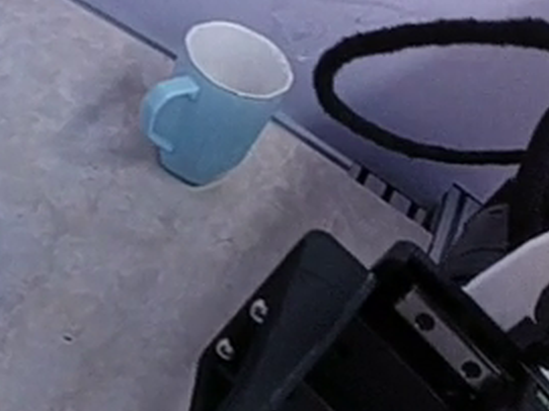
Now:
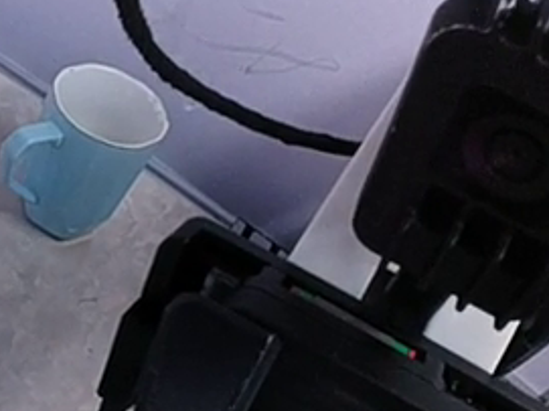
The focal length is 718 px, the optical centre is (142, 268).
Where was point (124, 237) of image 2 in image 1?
[252, 181]
